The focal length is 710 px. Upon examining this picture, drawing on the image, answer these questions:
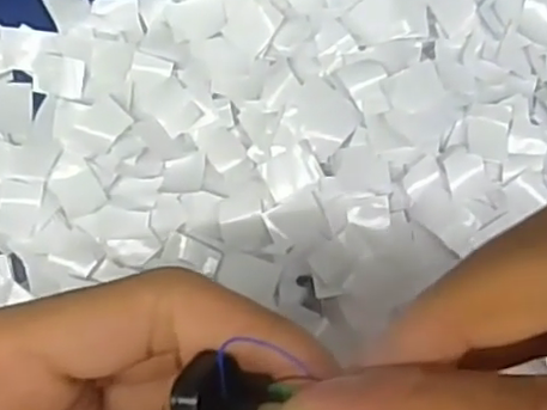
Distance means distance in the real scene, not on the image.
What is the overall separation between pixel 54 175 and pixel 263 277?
0.283ft

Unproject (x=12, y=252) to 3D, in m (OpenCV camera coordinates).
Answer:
(-0.091, 0.017, 0.279)

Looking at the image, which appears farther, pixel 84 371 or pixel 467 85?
pixel 467 85

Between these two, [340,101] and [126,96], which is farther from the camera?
[126,96]

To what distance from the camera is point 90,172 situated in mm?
277

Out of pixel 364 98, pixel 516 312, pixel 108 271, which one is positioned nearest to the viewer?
pixel 516 312

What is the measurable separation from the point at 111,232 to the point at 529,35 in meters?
0.170

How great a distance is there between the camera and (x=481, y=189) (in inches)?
9.53

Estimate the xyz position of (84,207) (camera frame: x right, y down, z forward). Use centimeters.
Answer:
(-6.6, 0.0, 27.6)

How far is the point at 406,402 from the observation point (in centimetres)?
11.8

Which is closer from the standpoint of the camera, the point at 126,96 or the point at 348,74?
the point at 348,74

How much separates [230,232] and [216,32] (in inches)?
2.79

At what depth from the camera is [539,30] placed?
0.840 ft

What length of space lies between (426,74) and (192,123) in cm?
8.7

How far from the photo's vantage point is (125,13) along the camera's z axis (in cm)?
27.3

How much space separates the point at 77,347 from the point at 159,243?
0.404 ft

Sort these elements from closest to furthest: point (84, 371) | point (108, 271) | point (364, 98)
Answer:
1. point (84, 371)
2. point (364, 98)
3. point (108, 271)

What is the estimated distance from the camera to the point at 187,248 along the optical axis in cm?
26.6

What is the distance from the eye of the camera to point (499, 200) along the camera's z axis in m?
0.241

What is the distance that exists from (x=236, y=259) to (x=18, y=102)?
101 mm

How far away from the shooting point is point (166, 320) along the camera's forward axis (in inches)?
5.94

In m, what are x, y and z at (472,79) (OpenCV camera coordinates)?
(0.073, -0.046, 0.252)

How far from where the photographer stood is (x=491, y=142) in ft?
0.795
